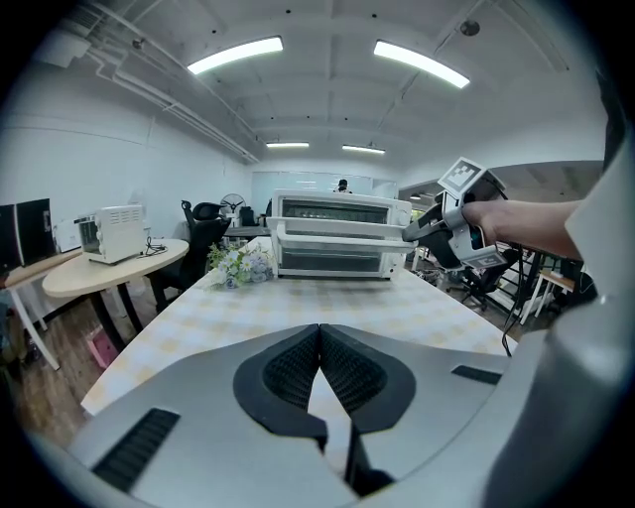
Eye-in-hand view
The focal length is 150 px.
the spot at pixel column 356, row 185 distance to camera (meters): 5.06
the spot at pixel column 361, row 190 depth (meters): 5.10
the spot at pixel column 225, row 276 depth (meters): 0.38
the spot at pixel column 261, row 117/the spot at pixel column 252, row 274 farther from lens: spot at pixel column 261, row 117
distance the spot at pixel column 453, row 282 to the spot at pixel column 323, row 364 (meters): 3.50
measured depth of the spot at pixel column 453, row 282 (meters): 2.33
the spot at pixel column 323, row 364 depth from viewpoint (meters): 0.10
